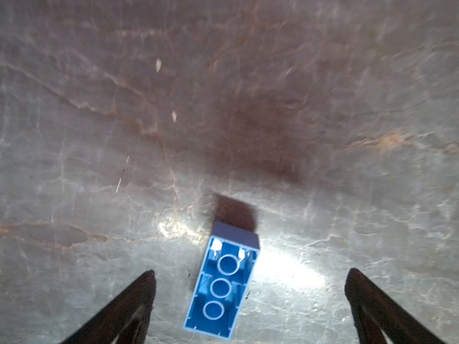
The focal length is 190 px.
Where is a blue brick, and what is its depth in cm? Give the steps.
Pixel: (230, 257)
Edges: (199, 274), (247, 289)
Span in pixels = √((247 - 199)² + (289 - 274)²) = 50 px
Physical span ≈ 3.5 cm
Distance from the camera = focal length · physical span / span in pixels = 190 · 3.5 / 50 = 13.3 cm
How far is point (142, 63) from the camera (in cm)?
11.8
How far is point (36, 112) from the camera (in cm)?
12.0
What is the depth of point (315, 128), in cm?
12.8
